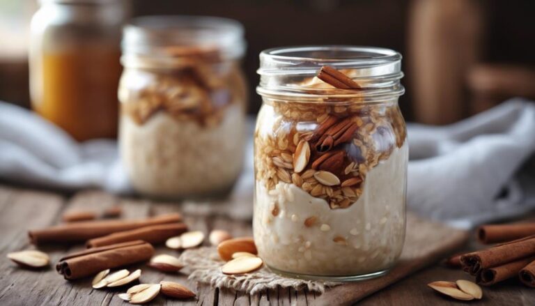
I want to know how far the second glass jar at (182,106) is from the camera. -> Roughly 0.696 m.
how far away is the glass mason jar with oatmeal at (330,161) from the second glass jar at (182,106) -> Roughly 0.193 m.
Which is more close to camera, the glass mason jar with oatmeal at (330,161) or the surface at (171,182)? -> The glass mason jar with oatmeal at (330,161).
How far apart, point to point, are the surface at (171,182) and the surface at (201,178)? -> Roughly 0.021 m.
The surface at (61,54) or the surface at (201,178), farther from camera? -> The surface at (61,54).
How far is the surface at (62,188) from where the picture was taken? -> Roughly 0.763 m.
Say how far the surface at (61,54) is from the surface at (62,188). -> Roughly 0.133 m.
